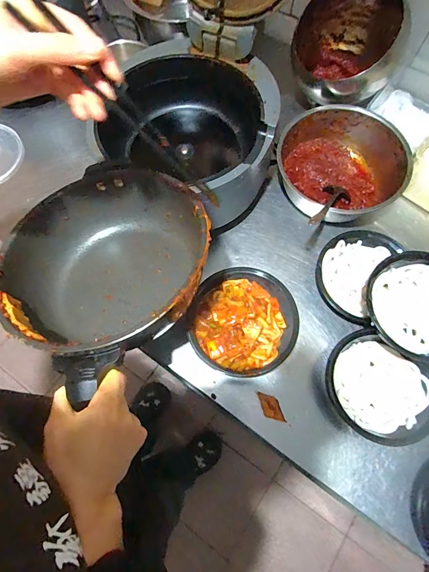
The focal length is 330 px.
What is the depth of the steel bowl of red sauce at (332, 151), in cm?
64.6
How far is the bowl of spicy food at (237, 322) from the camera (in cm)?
54.5
